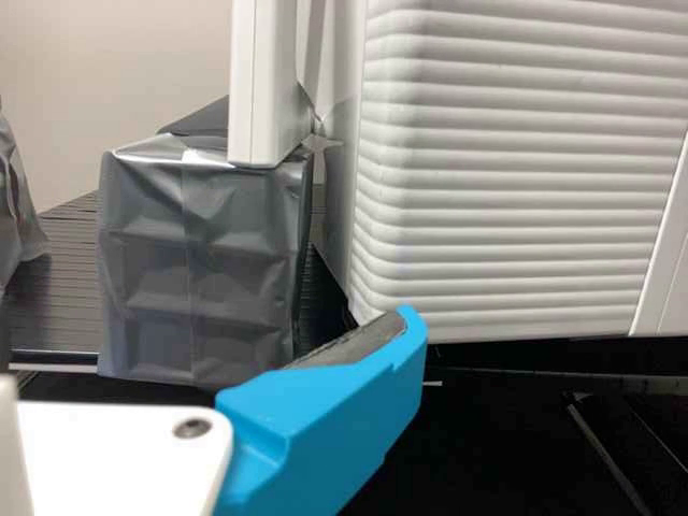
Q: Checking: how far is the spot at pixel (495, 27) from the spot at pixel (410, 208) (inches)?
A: Approx. 2.7 inches
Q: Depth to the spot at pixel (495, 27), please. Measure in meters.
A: Approx. 0.164 meters
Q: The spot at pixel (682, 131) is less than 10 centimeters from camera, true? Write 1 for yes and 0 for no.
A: 0
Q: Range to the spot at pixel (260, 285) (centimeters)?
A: Approx. 21.2 centimeters
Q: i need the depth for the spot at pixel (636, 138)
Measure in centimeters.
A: Approx. 18.3 centimeters
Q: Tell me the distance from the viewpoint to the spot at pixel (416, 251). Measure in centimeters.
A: Approx. 18.7 centimeters
